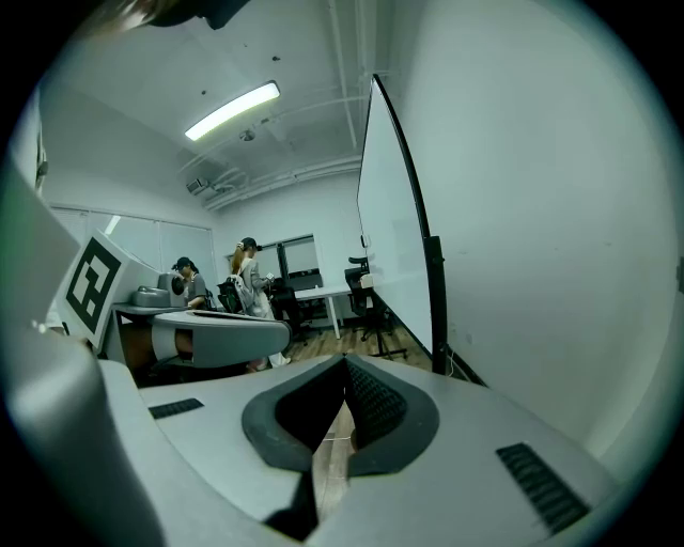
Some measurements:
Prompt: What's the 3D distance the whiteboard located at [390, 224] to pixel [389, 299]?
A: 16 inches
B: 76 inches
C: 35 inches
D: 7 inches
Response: A

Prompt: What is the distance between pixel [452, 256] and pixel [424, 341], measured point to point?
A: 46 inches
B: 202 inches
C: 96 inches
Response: A

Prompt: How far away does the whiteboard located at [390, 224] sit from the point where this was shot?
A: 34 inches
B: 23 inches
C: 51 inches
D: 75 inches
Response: B

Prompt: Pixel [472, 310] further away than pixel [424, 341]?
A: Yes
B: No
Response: A

